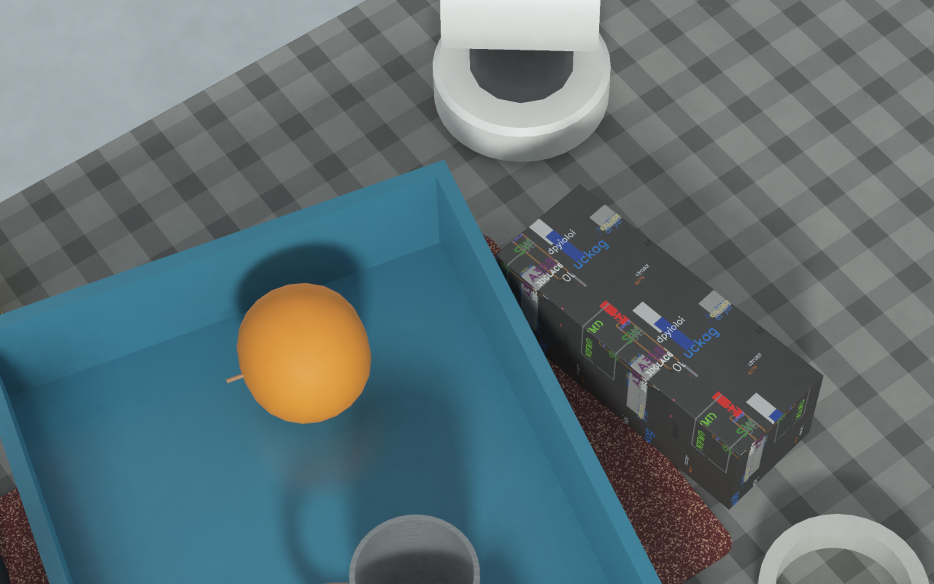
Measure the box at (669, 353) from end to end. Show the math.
Physical size ≈ 20.1 cm
Edge pixels: (523, 231), (787, 452)
Apparent size = √((787 - 523)² + (452 - 231)²) = 344 px
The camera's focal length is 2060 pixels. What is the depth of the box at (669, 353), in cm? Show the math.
Depth = focal length · physical size / apparent size = 2060 · 20.1 / 344 = 120.4 cm
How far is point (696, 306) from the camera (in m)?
1.193
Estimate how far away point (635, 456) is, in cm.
121.8
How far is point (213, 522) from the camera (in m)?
1.198
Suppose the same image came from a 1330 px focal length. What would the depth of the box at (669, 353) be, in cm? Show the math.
Depth = focal length · physical size / apparent size = 1330 · 20.1 / 344 = 77.7 cm
